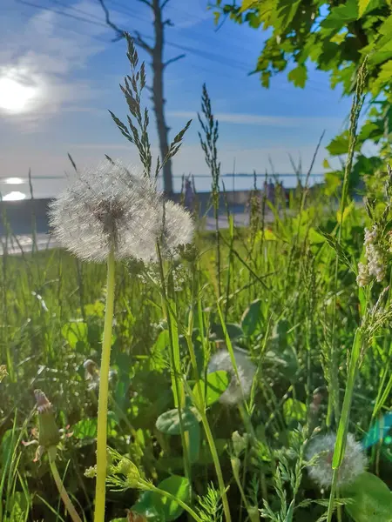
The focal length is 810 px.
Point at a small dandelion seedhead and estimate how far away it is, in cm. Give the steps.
Location: (326, 458)
Edges: (307, 458), (366, 462)
Size in the image = √((366 - 307)² + (462 - 458)²) = 59 px
Actual size ≈ 4.6 cm
Depth = focal length · actual size / size in the image = 810 · 4.6 / 59 = 63.2 cm
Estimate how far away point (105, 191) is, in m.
0.519
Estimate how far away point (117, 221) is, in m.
0.514
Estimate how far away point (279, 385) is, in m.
0.888
